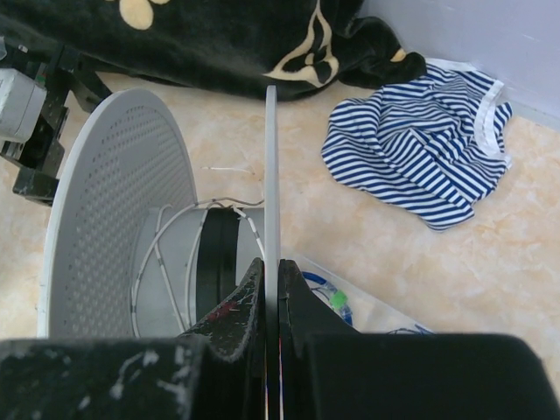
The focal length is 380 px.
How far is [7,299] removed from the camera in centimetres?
54.1

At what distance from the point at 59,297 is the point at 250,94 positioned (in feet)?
1.558

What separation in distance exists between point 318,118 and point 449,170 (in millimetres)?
200

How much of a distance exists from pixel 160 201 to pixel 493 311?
1.391 feet

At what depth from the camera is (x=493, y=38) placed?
48.9 cm

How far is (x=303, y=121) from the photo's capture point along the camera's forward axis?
56.3 cm

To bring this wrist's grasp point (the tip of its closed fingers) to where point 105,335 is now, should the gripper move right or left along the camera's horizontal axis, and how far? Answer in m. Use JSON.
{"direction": "left", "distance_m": 0.063}

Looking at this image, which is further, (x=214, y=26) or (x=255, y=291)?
(x=214, y=26)

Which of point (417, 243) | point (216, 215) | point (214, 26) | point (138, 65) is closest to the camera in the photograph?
point (216, 215)

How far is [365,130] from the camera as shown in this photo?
1.634 ft

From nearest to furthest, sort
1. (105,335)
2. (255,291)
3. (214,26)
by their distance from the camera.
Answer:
(255,291), (105,335), (214,26)

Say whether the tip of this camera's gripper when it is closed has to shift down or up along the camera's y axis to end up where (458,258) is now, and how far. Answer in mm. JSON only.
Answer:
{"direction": "down", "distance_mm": 40}

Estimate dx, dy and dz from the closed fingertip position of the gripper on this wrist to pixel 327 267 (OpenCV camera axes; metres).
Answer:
(0.063, 0.053, 0.341)

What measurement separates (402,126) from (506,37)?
17.2cm

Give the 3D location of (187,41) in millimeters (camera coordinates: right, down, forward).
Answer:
(-117, -214, 482)

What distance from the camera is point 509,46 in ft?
1.587

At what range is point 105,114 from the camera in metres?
0.142

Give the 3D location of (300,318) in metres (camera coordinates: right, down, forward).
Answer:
(0.005, 0.025, 0.085)

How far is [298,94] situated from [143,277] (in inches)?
17.55

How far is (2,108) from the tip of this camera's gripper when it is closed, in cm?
22.0

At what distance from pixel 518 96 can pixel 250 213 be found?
51.9cm

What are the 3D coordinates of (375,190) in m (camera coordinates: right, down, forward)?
(0.123, -0.025, 0.483)

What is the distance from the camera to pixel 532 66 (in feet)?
1.606

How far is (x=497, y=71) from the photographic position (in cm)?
52.3

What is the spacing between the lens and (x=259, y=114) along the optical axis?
22.75 inches

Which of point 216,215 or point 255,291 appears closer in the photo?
point 255,291

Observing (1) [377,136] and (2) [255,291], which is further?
(1) [377,136]
